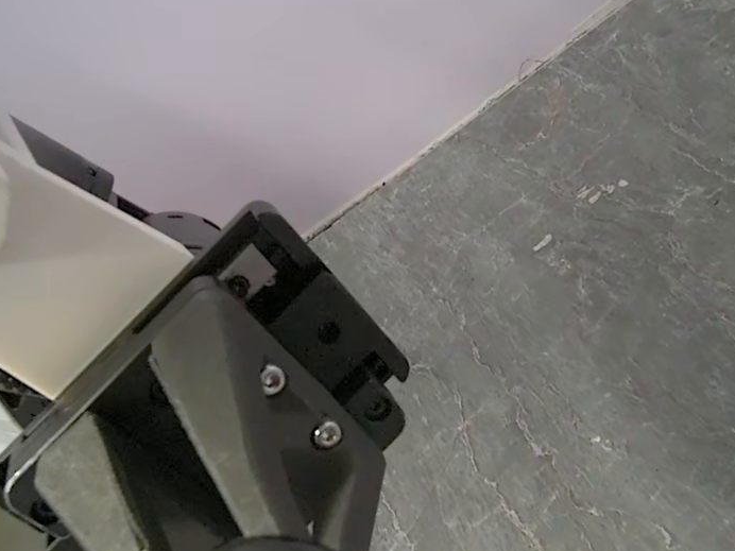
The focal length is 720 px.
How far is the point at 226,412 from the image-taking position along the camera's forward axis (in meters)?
0.15

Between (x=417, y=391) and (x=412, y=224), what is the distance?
0.516 ft

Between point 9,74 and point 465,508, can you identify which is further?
point 9,74

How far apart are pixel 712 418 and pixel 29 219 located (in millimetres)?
375

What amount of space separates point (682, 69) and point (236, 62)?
1.161 ft

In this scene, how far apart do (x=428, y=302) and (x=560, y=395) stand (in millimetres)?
144

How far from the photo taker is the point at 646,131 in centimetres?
54.6

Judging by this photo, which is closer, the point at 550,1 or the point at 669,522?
the point at 669,522

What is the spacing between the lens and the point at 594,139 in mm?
568

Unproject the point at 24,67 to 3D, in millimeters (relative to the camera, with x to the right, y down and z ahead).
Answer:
(-263, -145, 591)

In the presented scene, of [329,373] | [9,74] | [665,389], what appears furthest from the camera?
[9,74]

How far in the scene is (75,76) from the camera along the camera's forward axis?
60.4 cm

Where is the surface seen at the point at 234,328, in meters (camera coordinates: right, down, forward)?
(-0.029, 0.012, 0.161)

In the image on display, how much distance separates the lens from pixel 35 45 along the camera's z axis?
1.919 feet

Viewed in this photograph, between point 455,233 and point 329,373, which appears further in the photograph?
point 455,233

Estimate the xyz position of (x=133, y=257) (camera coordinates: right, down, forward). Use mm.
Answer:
(-56, -3, 178)

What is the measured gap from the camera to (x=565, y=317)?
49.2 cm

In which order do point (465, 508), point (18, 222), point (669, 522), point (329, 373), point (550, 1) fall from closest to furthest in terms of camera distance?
point (18, 222), point (329, 373), point (669, 522), point (465, 508), point (550, 1)

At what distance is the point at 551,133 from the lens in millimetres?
597

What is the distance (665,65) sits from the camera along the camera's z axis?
57.2 centimetres

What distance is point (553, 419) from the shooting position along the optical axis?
45.3 centimetres

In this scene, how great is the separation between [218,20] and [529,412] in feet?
1.24

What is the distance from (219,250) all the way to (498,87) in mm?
567
